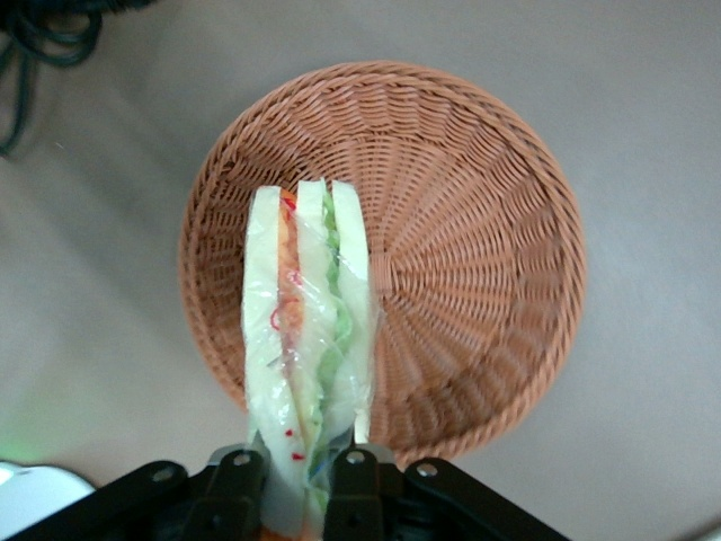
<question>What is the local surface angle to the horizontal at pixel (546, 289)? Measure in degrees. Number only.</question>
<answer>60</answer>
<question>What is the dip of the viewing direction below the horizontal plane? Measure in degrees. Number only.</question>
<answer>76</answer>
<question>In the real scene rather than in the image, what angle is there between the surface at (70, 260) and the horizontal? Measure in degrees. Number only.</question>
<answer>0</answer>
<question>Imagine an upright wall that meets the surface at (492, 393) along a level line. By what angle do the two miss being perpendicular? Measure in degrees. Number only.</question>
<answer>57</answer>
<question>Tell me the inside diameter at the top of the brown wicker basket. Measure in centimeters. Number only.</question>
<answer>26.5</answer>
